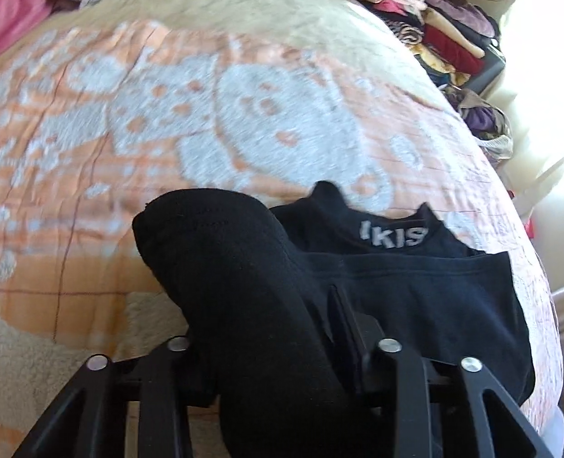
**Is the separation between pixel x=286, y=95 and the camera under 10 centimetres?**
Nope.

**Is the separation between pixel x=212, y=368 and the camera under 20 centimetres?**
Yep.

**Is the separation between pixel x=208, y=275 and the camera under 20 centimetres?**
Yep.

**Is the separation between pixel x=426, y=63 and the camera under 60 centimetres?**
Nope.

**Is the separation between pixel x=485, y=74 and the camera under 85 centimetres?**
Nope.

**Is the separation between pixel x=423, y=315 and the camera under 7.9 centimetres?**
Nope.

